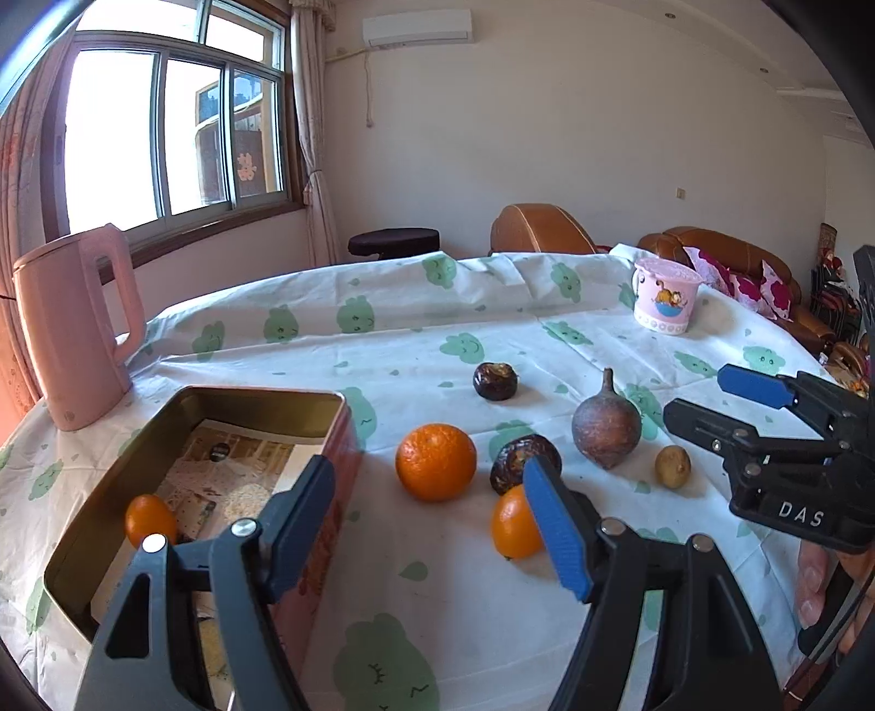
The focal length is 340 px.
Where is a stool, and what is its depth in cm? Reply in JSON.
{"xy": [394, 242], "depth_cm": 189.6}
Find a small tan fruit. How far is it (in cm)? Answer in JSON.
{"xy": [673, 466], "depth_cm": 16.4}
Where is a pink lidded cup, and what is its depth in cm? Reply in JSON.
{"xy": [665, 296], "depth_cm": 34.0}
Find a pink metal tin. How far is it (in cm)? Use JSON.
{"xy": [339, 438], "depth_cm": 17.6}
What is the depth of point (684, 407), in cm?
12.3
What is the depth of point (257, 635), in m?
0.040
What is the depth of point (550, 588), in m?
0.131
